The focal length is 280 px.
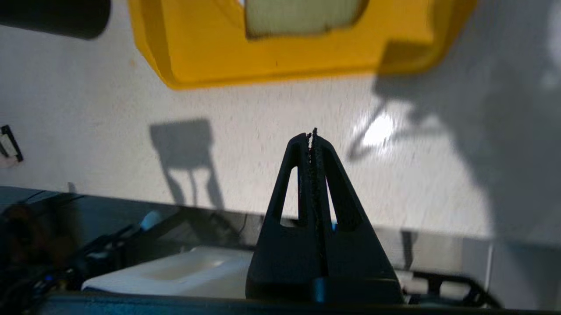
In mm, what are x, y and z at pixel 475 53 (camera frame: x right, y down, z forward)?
(198, -107, 283)

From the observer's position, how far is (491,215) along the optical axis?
30.8 cm

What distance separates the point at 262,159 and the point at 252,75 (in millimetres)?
114

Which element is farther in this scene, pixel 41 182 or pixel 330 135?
pixel 41 182

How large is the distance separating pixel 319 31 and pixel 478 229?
11.21 inches

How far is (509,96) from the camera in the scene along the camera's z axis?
0.28 metres

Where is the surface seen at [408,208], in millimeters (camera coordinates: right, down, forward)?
(154, 60, 340)

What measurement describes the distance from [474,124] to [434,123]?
39 millimetres

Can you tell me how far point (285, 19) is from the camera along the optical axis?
1.027ft

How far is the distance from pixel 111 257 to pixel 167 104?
1.312 ft

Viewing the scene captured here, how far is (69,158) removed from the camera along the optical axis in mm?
552

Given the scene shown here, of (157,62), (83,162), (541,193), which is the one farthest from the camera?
(83,162)

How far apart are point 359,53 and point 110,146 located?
17.52 inches

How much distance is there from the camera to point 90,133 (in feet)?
1.69

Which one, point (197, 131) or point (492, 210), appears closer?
point (492, 210)

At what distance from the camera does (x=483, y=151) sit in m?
0.30

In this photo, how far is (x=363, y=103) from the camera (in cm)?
33.3

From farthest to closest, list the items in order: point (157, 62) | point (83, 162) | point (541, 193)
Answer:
point (83, 162)
point (157, 62)
point (541, 193)

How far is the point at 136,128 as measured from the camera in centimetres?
47.0

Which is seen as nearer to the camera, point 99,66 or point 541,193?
point 541,193

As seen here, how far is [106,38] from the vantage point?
454 millimetres

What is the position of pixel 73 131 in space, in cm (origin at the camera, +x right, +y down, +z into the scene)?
(-39.1, -5.2, 53.0)

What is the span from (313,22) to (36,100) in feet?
1.89
